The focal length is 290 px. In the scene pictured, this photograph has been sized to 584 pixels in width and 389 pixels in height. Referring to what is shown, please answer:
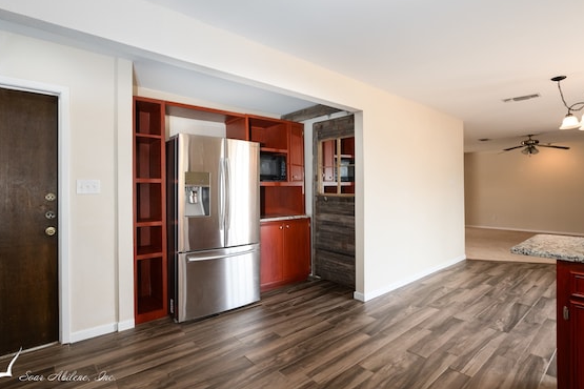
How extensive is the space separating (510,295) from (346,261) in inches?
76.5

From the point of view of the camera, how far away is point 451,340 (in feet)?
8.45

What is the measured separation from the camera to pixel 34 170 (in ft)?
7.29

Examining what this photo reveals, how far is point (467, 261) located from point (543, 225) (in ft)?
15.9

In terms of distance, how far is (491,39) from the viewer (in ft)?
7.68

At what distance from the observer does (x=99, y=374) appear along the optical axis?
77.7 inches

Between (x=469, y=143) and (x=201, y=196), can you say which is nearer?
(x=201, y=196)

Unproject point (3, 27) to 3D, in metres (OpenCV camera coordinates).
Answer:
(-2.12, -1.22, 1.96)

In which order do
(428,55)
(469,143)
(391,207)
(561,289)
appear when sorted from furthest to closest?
(469,143) > (391,207) > (428,55) > (561,289)

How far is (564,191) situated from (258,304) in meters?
8.95

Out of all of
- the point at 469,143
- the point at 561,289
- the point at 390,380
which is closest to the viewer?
the point at 561,289

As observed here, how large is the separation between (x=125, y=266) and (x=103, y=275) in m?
0.18

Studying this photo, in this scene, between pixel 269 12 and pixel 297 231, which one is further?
pixel 297 231

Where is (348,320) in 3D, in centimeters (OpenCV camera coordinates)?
(55, 124, 291)

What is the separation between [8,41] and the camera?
2010 mm

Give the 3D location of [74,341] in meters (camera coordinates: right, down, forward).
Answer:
(-1.80, 1.21, 2.33)

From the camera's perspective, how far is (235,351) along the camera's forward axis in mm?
2322

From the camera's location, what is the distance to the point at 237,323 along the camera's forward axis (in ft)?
9.21

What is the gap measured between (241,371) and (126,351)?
38.0 inches

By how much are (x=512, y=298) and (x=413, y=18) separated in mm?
3367

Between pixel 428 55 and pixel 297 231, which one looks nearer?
pixel 428 55

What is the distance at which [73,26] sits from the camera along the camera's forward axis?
1.48 m

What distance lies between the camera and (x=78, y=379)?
1.93 m
